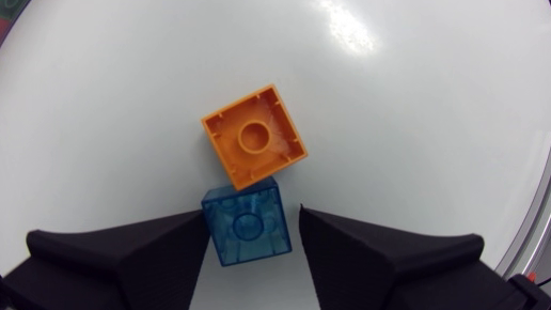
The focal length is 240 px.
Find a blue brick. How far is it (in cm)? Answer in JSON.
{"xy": [245, 214], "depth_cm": 9.6}
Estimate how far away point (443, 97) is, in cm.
11.6
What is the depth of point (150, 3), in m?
0.107
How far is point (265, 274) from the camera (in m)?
0.121
